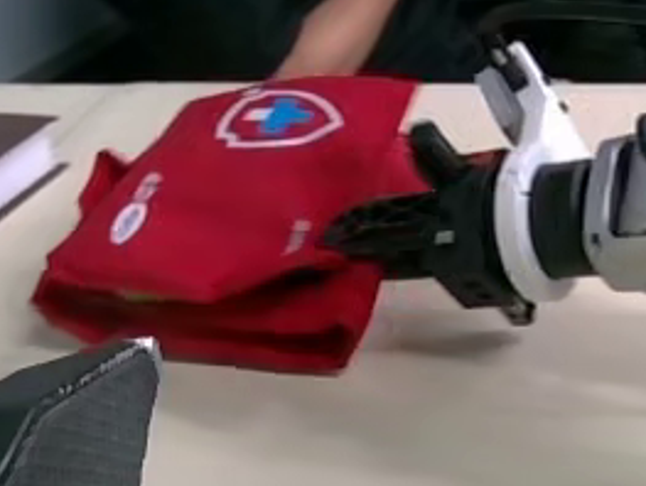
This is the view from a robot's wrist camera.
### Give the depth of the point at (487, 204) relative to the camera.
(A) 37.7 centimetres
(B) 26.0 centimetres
(A) 37.7 centimetres

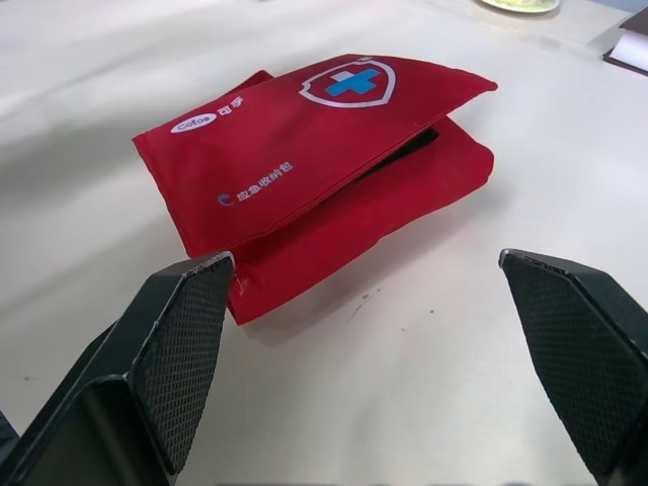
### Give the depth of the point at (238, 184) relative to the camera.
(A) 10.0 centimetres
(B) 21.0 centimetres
(B) 21.0 centimetres

